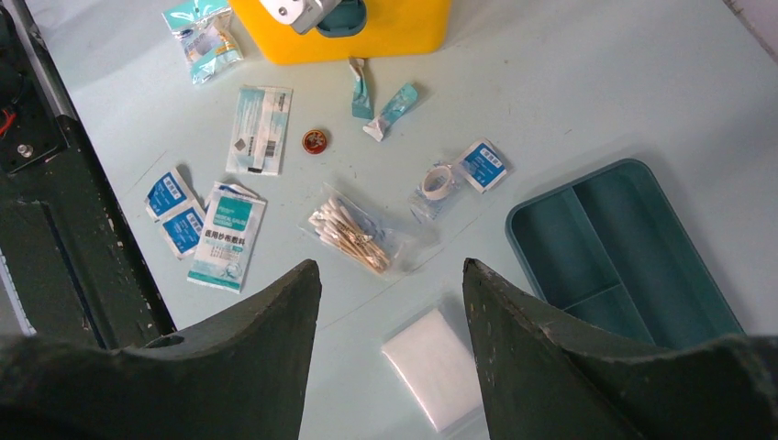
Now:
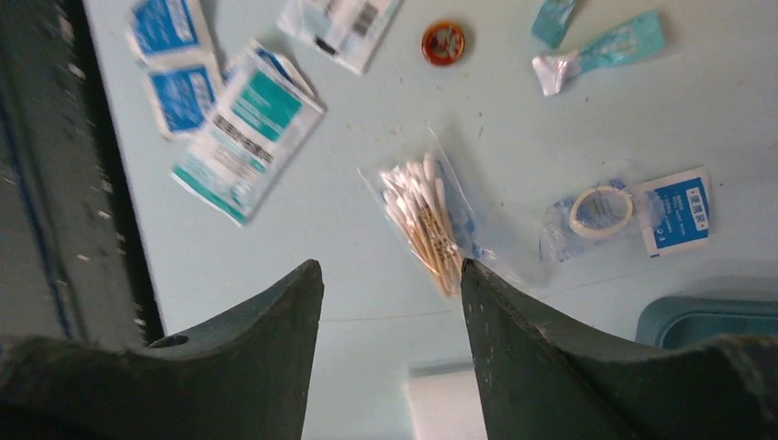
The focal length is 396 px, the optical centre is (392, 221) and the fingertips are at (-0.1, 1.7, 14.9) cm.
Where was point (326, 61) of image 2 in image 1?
[257, 177]
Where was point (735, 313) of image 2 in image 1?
[541, 196]
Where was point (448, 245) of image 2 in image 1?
[361, 238]
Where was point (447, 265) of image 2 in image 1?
[366, 249]
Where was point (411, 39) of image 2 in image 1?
[298, 147]
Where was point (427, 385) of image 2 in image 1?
[397, 340]
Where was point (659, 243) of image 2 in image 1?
[482, 184]
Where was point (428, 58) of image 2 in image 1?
[310, 151]
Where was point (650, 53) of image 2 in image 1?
[417, 99]
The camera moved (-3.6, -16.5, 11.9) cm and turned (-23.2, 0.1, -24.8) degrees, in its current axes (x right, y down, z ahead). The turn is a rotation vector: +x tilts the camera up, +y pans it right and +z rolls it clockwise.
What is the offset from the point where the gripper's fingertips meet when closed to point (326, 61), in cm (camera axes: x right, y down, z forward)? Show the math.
In image 1: (257, 177)
Lens distortion: small
Without the rotation = (257, 177) rotated by (23.2, -0.1, 24.8) degrees = (307, -65)
Disparity in y = -65 − 61 = -126 px
Pixels from centre = -65 − 221 = -286 px
Depth = (focal length × move down − pixels from centre × move ahead) ÷ disparity = (396 × (-16.5) − (-286) × 11.9) ÷ (-126) = (-6534 − (-3403.4)) ÷ (-126) = -3130.6 ÷ (-126) = 24.8 cm
Right of the camera = (x − centre x) × depth ÷ focal length = (326 − 392) × 24.8 ÷ 396 = -4.1 cm
Down from the camera = (y − centre y) × depth ÷ focal length = (61 − 221) × 24.8 ÷ 396 = -10.0 cm
From the fingertips = (right, down, depth) − fingertips = (-4.1, -10.0, 24.8) − (-0.1, 1.7, 14.9) = (-4.0, -11.7, 9.9) cm
Between the fingers? no
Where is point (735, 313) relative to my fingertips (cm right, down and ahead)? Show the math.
In image 1: (541, 196)
Lens distortion: small
Without the rotation = (541, 196) rotated by (23.2, -0.1, 24.8) degrees = (584, 101)
Disparity in y = 101 − 313 = -212 px
Pixels from centre = 101 − 221 = -120 px
Depth = (focal length × move down − pixels from centre × move ahead) ÷ disparity = (396 × (-16.5) − (-120) × 11.9) ÷ (-212) = (-6534 − (-1428)) ÷ (-212) = -5106 ÷ (-212) = 24.1 cm
Right of the camera ≈ 21.2 cm
Down from the camera ≈ 5.7 cm
From the fingertips = (right, down, depth) − fingertips = (21.2, 5.7, 24.1) − (-0.1, 1.7, 14.9) = (21.3, 4.0, 9.2) cm
Between the fingers? no
